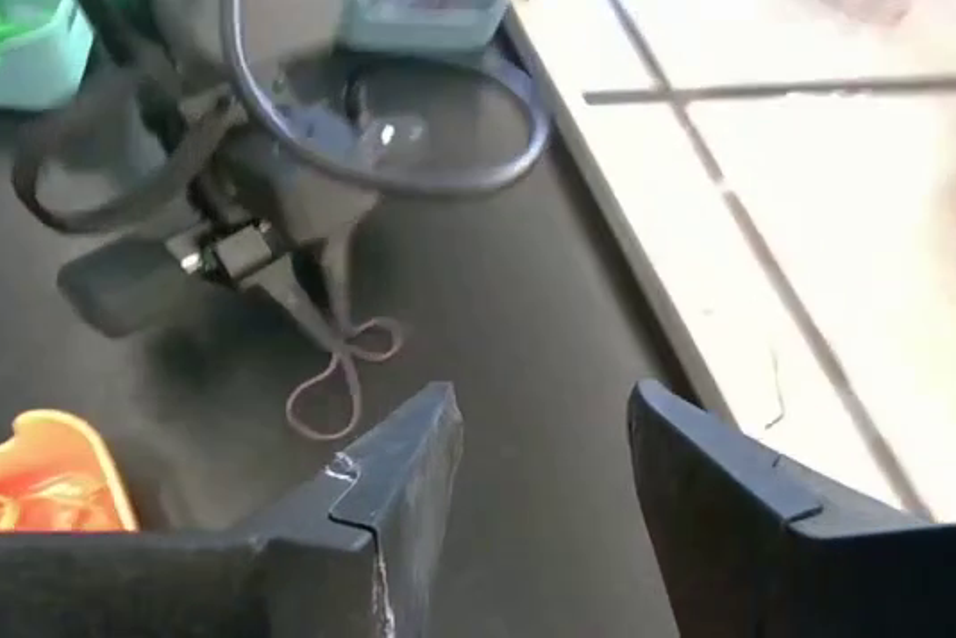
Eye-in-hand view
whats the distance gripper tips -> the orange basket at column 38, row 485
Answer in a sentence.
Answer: The orange basket at column 38, row 485 is 27.1 cm away.
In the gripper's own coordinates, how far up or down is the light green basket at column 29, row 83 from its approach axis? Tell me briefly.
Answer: 6.6 cm up relative to the gripper axis.
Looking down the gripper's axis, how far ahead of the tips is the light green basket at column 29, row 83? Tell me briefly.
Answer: Something like 27.6 cm.
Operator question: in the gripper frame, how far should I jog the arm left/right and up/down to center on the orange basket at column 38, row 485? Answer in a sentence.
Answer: Go 21.9 cm to the left and 10.7 cm down.
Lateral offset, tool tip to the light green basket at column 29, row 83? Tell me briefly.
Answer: From here, 29.4 cm to the left.
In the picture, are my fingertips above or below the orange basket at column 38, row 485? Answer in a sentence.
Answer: In the picture, the fingertips are above the orange basket at column 38, row 485.
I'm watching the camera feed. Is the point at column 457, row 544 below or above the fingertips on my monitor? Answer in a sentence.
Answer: In the image, the point at column 457, row 544 is below the fingertips.
